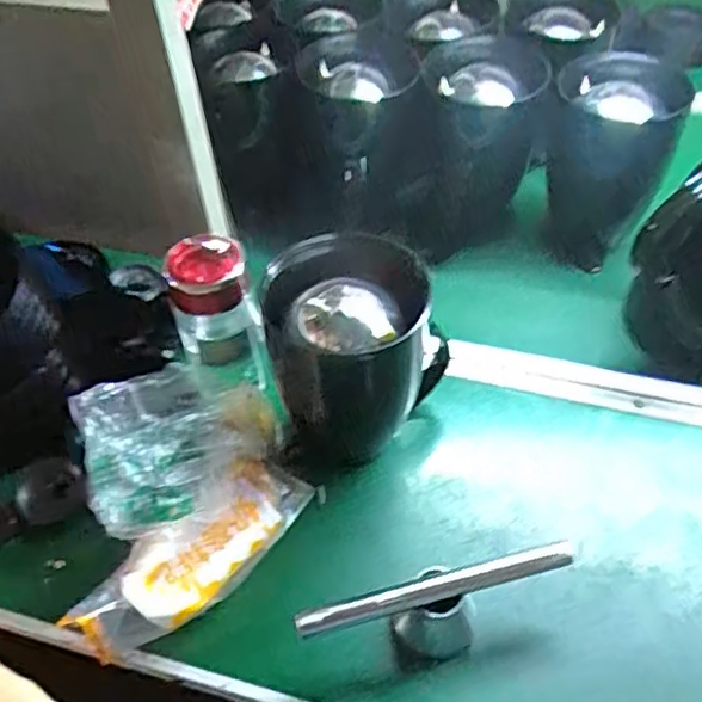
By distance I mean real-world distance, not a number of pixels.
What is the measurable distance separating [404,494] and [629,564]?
0.191m

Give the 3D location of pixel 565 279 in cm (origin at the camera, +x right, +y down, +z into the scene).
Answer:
(24.1, -8.0, 82.2)

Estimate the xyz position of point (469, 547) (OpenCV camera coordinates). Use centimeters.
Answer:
(10.1, 16.7, 61.9)

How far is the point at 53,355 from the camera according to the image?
659mm

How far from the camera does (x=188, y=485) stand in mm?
543

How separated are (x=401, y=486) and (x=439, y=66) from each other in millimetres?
466

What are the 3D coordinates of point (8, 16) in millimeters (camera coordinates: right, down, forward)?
(-294, -287, 627)

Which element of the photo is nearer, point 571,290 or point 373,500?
point 373,500

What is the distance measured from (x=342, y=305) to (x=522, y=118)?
14.62 inches

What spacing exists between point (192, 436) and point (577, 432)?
14.01 inches

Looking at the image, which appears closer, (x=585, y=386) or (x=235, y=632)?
(x=235, y=632)

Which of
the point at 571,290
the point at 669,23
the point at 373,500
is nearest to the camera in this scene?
the point at 373,500

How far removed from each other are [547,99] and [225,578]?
22.55 inches

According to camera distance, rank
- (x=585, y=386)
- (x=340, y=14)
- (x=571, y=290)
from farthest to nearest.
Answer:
(x=340, y=14)
(x=571, y=290)
(x=585, y=386)

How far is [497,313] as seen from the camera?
819 millimetres

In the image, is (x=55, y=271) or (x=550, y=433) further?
(x=55, y=271)

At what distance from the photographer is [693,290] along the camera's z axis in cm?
69.7

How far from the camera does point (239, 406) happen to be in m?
0.619

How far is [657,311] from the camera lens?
720mm

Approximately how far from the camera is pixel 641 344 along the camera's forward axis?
76.7 centimetres

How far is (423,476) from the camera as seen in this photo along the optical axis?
25.51 inches

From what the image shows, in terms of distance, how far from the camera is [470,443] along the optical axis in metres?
0.670
